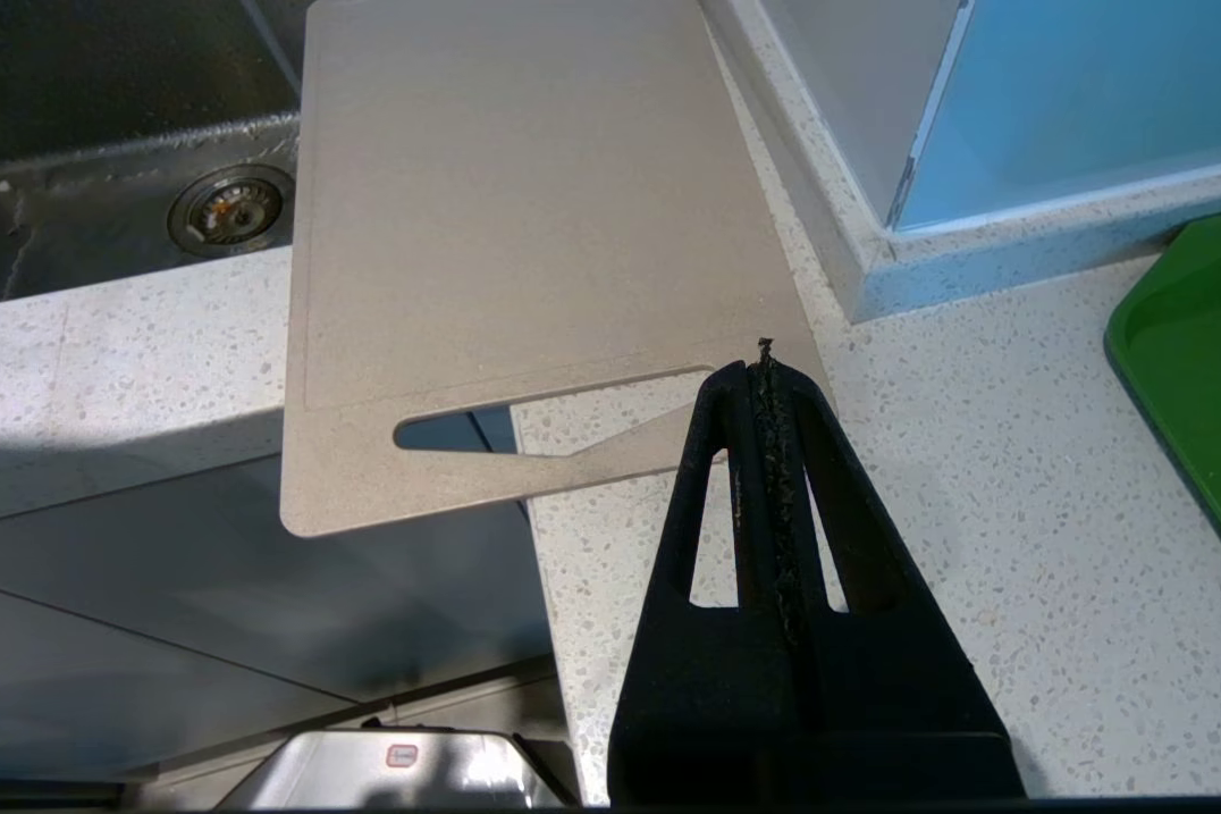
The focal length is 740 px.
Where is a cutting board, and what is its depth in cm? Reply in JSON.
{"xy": [540, 257], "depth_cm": 36.8}
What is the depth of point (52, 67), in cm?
64.6
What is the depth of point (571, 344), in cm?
34.6
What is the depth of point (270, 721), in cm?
91.2
